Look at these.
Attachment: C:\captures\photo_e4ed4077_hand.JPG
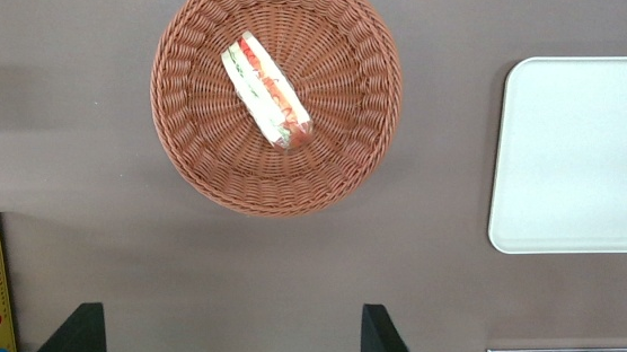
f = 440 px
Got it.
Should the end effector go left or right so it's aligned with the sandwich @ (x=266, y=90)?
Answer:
right
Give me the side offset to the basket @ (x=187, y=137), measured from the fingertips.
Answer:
left: 8.7 centimetres
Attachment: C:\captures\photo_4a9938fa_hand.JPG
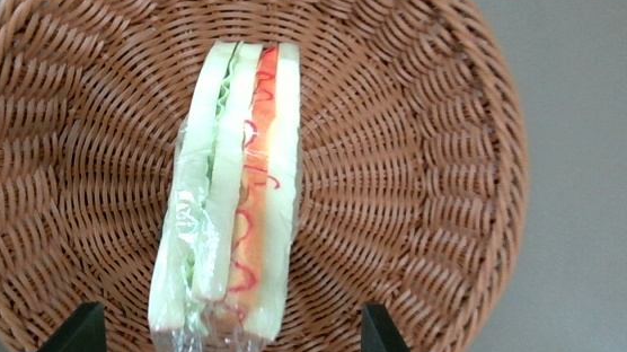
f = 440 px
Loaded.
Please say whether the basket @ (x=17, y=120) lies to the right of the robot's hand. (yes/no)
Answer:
no
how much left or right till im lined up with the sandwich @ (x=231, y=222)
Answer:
left: 0.2 centimetres
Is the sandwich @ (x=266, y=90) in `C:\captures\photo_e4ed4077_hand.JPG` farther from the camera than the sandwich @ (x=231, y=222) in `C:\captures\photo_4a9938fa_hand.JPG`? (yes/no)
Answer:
yes
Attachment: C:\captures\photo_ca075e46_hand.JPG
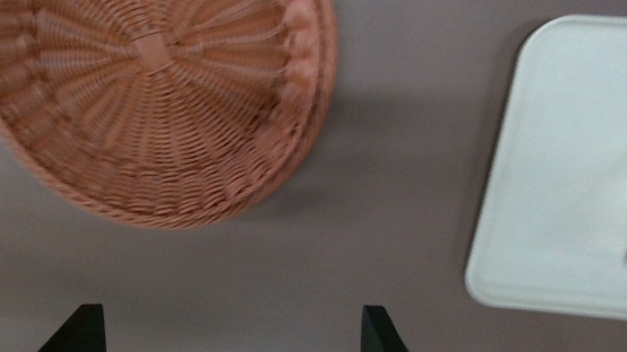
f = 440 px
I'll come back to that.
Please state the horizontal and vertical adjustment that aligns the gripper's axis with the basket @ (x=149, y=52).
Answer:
left: 8.8 centimetres, up: 11.6 centimetres
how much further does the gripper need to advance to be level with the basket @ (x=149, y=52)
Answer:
23.1 centimetres
